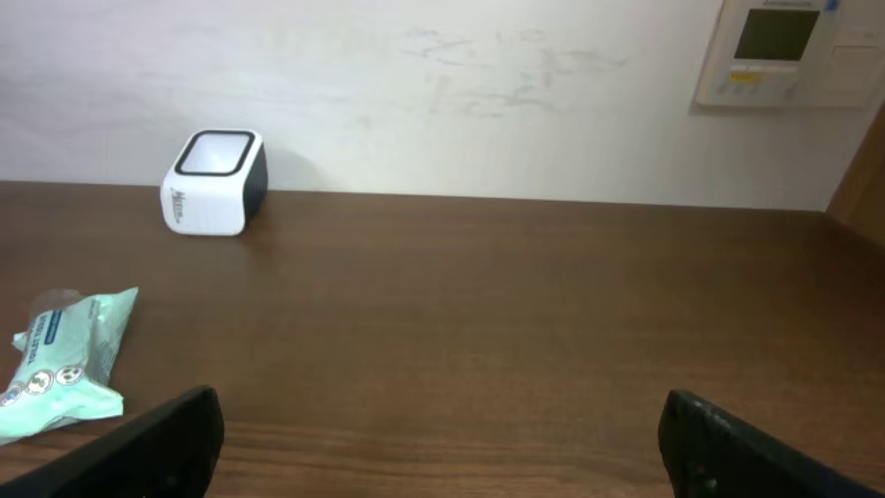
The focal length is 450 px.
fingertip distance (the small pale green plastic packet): 29 cm
